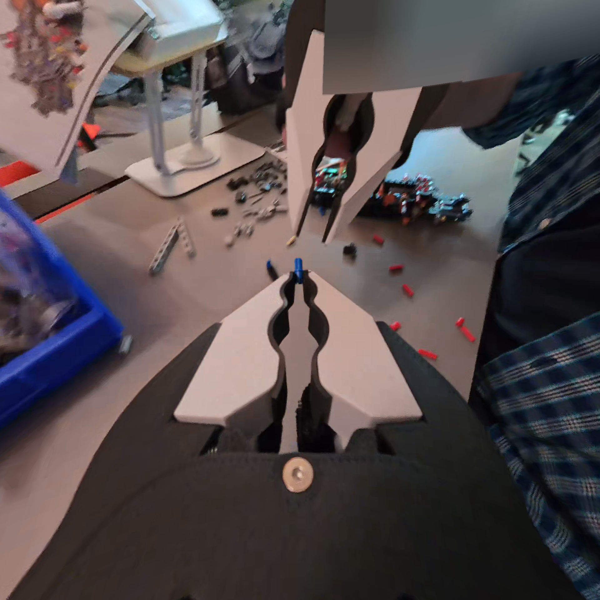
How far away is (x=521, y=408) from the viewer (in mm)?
204

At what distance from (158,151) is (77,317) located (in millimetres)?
322

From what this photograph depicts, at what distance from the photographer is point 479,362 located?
247mm

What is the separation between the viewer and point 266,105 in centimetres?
68.9

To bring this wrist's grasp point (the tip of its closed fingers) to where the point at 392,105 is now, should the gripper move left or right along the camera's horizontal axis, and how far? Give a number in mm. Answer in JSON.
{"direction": "right", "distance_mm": 50}

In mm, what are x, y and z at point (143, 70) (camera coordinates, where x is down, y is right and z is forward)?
(-262, -178, 287)

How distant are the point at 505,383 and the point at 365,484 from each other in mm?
236

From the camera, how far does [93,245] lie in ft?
1.11

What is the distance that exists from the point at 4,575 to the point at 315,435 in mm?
201

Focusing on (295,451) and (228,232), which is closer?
(295,451)

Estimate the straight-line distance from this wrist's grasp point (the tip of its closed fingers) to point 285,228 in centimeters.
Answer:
21.7

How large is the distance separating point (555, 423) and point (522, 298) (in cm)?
10.9

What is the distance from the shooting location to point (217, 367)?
0.08 m

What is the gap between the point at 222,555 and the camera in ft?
0.13

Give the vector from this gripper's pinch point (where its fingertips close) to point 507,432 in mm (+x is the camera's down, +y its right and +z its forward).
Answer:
(133, 185, 72)

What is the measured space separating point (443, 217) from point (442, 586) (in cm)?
38.0

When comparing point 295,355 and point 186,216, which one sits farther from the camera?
point 186,216

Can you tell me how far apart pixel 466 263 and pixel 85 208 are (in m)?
0.55

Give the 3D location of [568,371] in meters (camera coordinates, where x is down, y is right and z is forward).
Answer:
(0.049, 0.184, 0.172)

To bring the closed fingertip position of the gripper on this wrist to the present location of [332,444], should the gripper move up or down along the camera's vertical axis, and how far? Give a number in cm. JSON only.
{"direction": "down", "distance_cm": 12.2}

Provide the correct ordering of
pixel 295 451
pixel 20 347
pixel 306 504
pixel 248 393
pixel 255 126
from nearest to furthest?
pixel 306 504 < pixel 248 393 < pixel 295 451 < pixel 20 347 < pixel 255 126

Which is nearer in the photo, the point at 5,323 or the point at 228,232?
the point at 5,323

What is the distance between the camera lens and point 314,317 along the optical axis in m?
0.11

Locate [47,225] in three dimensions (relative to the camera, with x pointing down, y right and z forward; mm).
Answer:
(-109, -369, 368)

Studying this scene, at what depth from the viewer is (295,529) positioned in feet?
0.14

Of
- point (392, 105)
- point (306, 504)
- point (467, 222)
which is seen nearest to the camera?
point (306, 504)

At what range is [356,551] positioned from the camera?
0.132 ft
